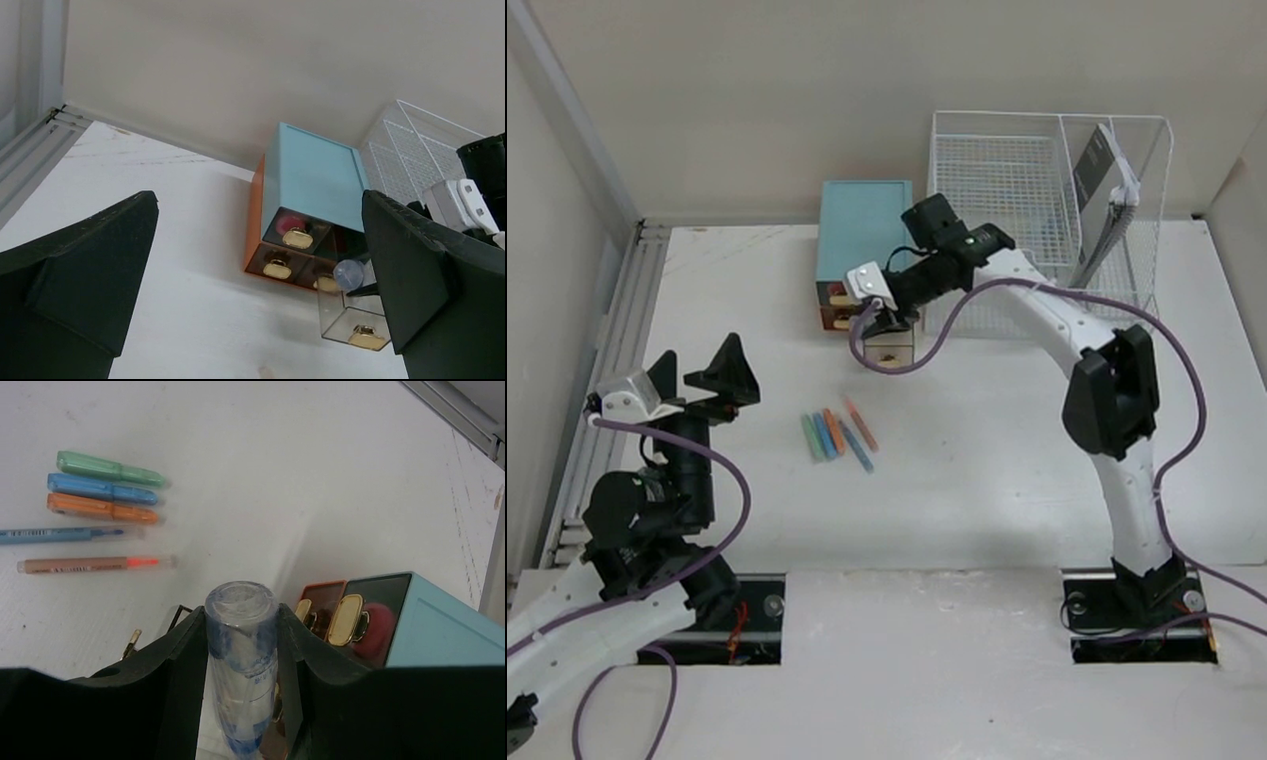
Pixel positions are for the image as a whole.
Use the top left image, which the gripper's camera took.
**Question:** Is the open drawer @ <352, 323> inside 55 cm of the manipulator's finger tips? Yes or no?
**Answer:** Yes.

